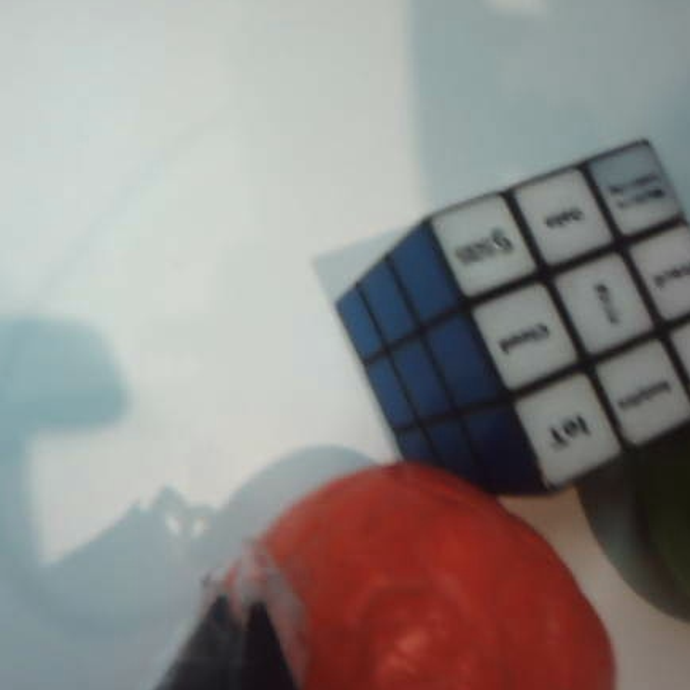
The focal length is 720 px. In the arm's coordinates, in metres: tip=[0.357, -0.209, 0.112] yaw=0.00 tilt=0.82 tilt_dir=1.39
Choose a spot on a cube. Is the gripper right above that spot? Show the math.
Cube: pixel (544, 326)
Going straight down, the gripper lands at: (199, 600)
Offset right in the picture: about 0.056 m
Offset up in the picture: about 0.052 m
Picture right, in the arm's axes = (cos(yaw), sin(yaw)) = (cos(0.00), sin(0.00)) = (1.000, 0.000)
Picture up, in the arm's axes = (-sin(yaw), cos(yaw)) = (0.000, 1.000)
Move = offset right * picture right + offset up * picture up = 0.056 * (1.000, 0.000) + 0.052 * (0.000, 1.000) = (0.056, 0.052) m
Target = tip + move = (0.357, -0.209) + (0.056, 0.052) = (0.413, -0.157) m
Length of the move = sqrt(0.056^2 + 0.052^2) = 0.076 m
Lined up (within 0.02 m)? 0.076 >= 0.02, so no
